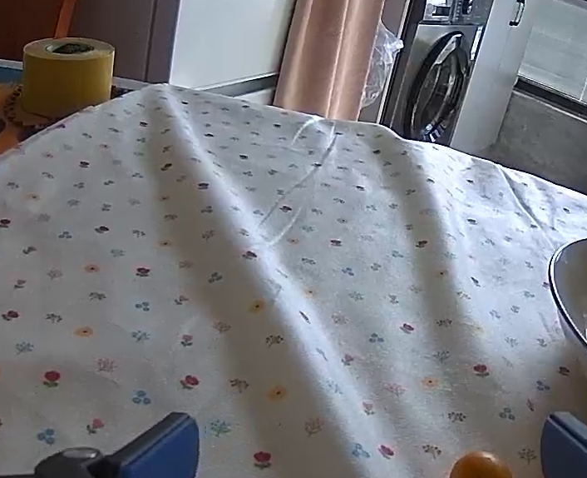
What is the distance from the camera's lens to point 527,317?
0.331m

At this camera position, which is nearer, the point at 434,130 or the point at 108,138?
the point at 108,138

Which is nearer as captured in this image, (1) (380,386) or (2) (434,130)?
(1) (380,386)

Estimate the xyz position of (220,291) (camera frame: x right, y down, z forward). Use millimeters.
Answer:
(-35, 25, 296)

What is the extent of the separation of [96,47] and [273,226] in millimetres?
258

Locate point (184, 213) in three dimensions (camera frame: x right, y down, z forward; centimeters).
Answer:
(-6.3, -1.5, 35.3)

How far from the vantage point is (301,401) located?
0.238 m

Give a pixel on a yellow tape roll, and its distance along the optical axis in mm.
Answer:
(68, 72), 463 mm

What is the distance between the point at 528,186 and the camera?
1.704ft

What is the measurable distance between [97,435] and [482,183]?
388mm

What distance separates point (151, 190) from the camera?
0.380 m

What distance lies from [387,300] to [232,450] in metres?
0.136

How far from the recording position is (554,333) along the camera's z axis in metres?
0.321

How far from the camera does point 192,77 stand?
3.439ft

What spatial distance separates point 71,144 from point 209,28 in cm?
69.4

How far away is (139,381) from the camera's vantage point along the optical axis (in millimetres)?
237

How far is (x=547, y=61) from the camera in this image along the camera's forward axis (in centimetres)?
267.1

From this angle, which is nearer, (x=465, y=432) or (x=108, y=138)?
(x=465, y=432)
